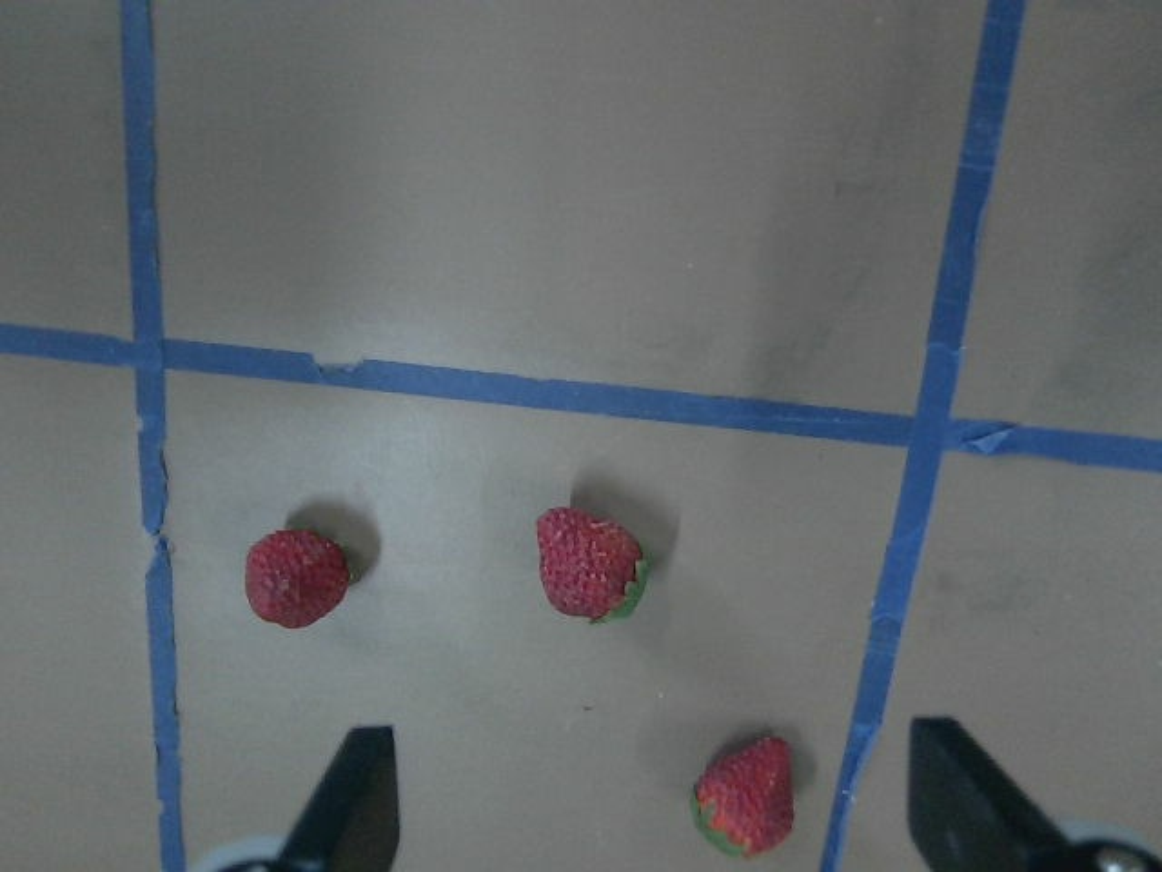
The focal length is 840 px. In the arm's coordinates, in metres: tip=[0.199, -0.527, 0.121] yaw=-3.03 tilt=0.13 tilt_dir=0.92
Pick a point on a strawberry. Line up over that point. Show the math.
Strawberry: pixel (590, 558)
Spot straight below the gripper: (656, 549)
Gap right in the picture ≈ -0.018 m
Gap up in the picture ≈ 0.007 m
Picture right, in the arm's axes = (cos(yaw), sin(yaw)) = (cos(-3.03), sin(-3.03)) = (-0.994, -0.111)
Picture up, in the arm's axes = (-sin(yaw), cos(yaw)) = (0.111, -0.994)
Move = gap right × picture right + gap up × picture up = -0.018 × (-0.994, -0.111) + 0.007 × (0.111, -0.994) = (0.019, -0.005) m
Goal = tip + move = (0.199, -0.527) + (0.019, -0.005) = (0.218, -0.532) m
Length of the move = √(0.019² + (-0.005)²) = 0.01965 m
Lined up before the move (within 0.02 m)? 0.01965 < 0.02, so yes
